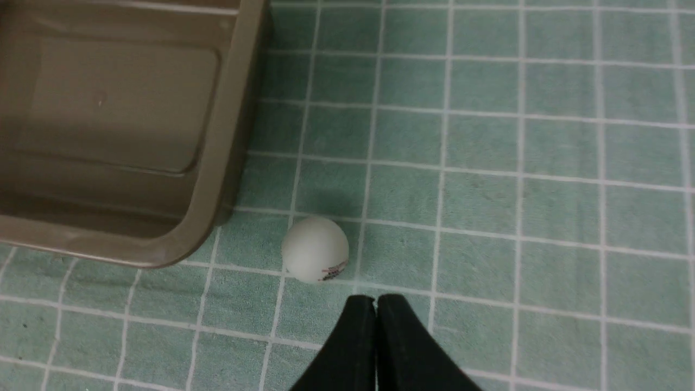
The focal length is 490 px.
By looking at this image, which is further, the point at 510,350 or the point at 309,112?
the point at 309,112

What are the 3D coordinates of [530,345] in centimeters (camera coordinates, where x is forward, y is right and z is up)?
(29.5, 10.9, -8.6)

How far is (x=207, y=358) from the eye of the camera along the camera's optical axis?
12.24 inches

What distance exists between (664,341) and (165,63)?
37.8 centimetres

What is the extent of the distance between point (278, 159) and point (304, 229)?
2.86 inches

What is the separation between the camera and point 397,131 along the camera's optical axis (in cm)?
33.6

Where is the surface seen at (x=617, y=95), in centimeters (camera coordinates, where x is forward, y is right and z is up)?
(32.6, 17.8, 6.9)

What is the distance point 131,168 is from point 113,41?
0.350 feet

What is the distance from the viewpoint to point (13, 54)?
389 mm

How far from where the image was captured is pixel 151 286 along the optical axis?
325 mm

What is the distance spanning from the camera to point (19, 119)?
0.372 m

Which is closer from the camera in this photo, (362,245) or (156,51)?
(362,245)

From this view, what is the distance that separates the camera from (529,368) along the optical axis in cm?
29.2

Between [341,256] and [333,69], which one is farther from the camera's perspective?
[333,69]

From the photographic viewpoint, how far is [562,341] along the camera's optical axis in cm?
29.3

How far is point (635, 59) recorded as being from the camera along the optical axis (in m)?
0.331

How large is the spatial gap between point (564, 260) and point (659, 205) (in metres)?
0.069

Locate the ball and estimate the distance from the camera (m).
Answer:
[315,248], 0.282 m
